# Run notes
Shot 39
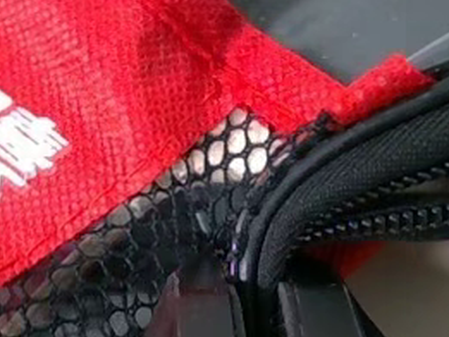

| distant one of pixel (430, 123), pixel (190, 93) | pixel (190, 93) |
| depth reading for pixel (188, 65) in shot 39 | 10.2 centimeters |
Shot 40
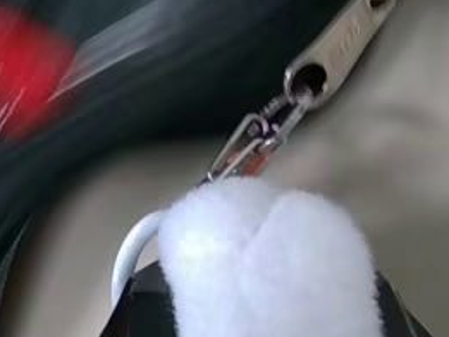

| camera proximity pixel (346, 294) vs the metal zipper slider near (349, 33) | pixel (346, 294) |
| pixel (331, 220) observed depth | 7.3 centimeters |
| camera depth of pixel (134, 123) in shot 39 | 10.1 centimeters |
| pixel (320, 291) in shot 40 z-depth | 6.6 centimeters |
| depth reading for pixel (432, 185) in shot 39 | 8.5 centimeters |
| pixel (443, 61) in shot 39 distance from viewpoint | 8.7 centimeters |
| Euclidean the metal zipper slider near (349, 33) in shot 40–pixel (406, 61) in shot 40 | 1.2 centimeters |
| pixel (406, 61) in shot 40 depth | 11.8 centimeters |
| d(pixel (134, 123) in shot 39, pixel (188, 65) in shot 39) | 1.2 centimeters |
